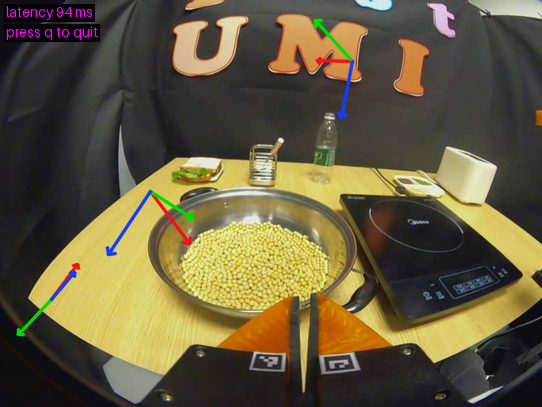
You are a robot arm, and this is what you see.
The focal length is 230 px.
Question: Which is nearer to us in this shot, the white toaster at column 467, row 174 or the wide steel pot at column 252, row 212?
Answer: The wide steel pot

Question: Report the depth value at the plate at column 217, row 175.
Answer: 0.643 metres

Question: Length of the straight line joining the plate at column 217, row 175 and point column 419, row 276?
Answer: 0.577 metres

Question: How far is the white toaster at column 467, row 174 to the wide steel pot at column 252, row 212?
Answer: 0.637 metres

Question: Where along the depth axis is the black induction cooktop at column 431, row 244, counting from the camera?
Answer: 0.299 metres

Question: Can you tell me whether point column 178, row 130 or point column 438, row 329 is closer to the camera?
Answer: Point column 438, row 329

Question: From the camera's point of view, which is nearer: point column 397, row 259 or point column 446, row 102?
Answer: Point column 397, row 259

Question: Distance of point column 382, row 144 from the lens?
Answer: 0.848 metres

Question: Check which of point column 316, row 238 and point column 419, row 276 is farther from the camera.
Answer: Point column 316, row 238

